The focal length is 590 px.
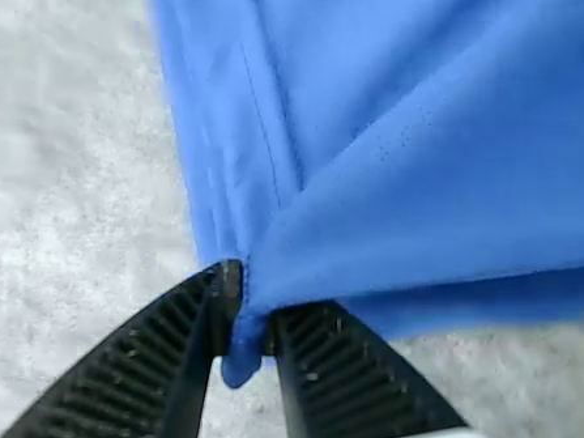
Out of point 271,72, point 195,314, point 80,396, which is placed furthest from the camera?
point 271,72

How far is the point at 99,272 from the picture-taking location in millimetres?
153

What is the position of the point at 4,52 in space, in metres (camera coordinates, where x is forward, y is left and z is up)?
(0.143, 0.071, 0.041)

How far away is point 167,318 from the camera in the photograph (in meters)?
0.110

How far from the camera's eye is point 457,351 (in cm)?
15.4

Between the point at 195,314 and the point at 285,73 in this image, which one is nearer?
the point at 195,314

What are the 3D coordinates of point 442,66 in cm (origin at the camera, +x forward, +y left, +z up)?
(13.5, -3.4, 3.5)

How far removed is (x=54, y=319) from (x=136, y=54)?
0.236 feet

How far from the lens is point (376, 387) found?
0.305 feet

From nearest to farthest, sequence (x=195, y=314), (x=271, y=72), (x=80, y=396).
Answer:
(x=80, y=396) < (x=195, y=314) < (x=271, y=72)

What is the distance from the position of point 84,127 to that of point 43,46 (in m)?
0.022

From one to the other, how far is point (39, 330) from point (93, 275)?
2.1cm

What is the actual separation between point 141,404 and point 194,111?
7.4cm

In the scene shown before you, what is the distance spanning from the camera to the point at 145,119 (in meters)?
0.145

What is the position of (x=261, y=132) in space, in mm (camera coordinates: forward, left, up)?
(138, 7, 20)

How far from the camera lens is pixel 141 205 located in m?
0.149

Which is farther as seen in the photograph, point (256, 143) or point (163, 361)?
point (256, 143)

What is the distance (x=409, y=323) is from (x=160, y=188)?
0.069m

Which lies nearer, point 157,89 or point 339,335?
point 339,335

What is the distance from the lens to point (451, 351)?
0.154m

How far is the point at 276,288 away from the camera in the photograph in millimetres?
120

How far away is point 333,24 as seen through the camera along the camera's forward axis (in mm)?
135

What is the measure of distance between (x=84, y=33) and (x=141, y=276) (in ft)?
0.204
